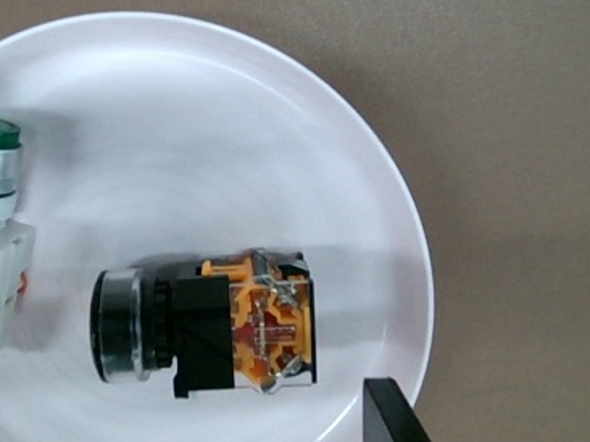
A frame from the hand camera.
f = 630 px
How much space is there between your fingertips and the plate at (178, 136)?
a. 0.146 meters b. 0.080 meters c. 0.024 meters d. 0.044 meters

b. 0.080 meters

